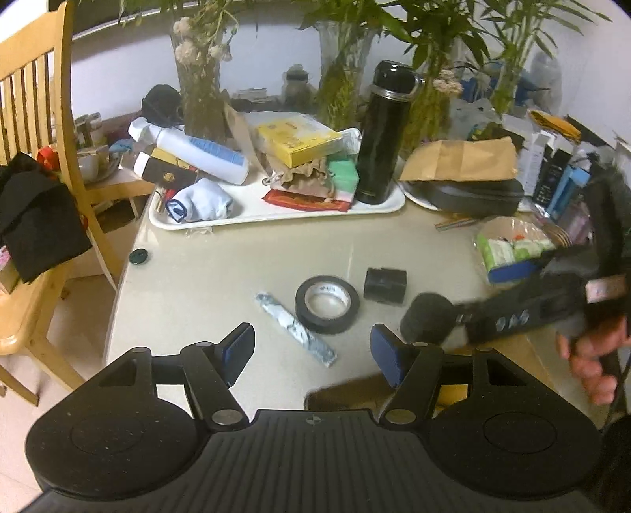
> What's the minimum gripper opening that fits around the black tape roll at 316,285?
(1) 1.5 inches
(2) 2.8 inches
2
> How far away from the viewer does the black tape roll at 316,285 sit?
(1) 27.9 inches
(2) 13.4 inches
2
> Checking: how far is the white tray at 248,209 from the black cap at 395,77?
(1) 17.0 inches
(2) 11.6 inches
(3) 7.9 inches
2
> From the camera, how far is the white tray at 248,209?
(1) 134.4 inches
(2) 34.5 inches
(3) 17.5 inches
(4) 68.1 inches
3
